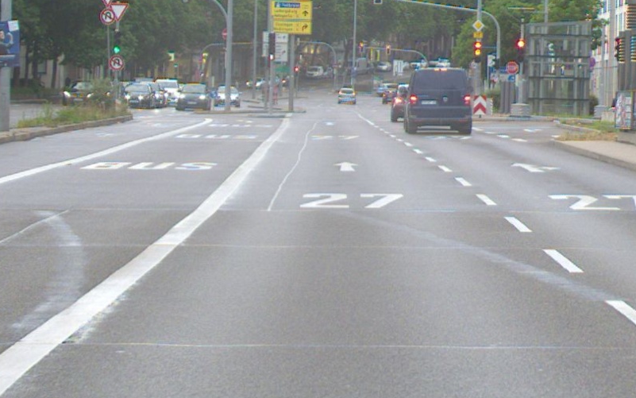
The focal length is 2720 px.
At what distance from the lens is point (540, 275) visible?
21992 millimetres

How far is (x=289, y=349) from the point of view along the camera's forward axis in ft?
52.6

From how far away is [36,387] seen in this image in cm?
1379

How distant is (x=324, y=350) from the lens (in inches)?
620

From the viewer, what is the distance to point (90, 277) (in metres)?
21.8

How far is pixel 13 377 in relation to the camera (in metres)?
14.3

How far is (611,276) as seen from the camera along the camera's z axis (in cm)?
2239
